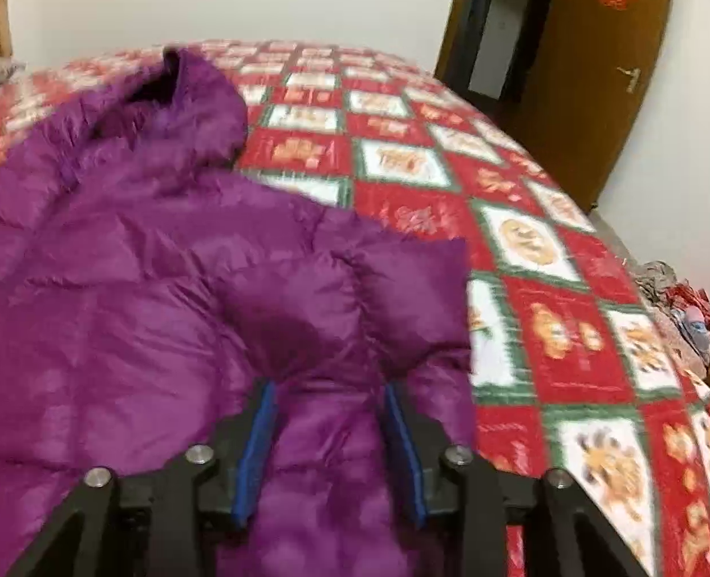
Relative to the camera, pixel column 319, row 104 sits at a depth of 423 mm.
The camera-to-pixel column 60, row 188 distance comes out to 187 mm.
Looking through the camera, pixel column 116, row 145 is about 240 mm away.
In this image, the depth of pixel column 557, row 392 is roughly 168 mm.
